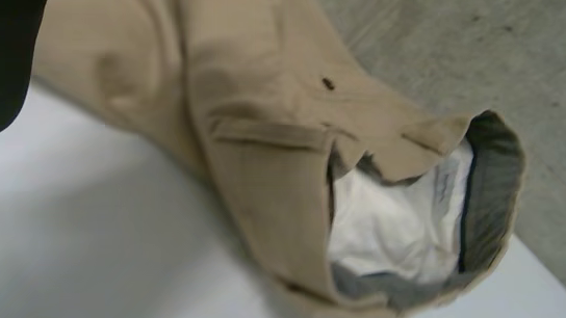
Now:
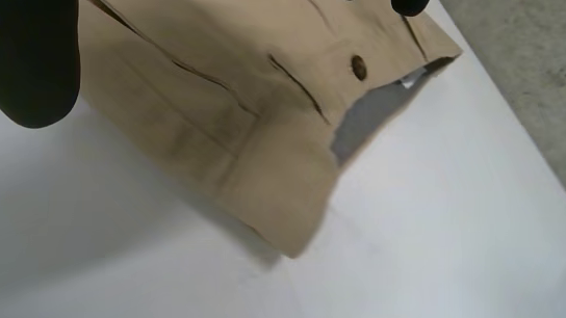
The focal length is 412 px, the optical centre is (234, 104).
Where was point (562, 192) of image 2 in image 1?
[517, 244]
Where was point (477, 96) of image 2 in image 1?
hidden
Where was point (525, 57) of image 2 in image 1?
[449, 108]
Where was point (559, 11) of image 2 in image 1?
[469, 61]
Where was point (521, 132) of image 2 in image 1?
hidden
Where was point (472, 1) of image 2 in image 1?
[387, 58]
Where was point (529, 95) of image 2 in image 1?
hidden
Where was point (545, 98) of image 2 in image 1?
hidden
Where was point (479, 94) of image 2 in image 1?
hidden
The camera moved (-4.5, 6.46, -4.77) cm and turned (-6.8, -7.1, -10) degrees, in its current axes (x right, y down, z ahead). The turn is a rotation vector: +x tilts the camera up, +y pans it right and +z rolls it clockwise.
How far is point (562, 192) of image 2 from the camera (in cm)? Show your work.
In image 1: (517, 244)
Lens distortion: small
With the camera's turn undone = (517, 244) rotated by (6.8, 7.1, 10) degrees = (558, 255)
Disparity in y = 255 - 192 = 63 px
Pixels from centre = 255 - 104 = 151 px
Depth = (focal length * move down - pixels from centre * move ahead) / disparity = (412 * 6.46 - 151 * (-4.77)) / 63 = (2661.52 - (-720.27)) / 63 = 3381.79 / 63 = 53.7 cm
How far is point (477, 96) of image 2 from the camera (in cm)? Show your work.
In image 1: hidden, so can't triangulate
Depth by eye ~ 52.5 cm
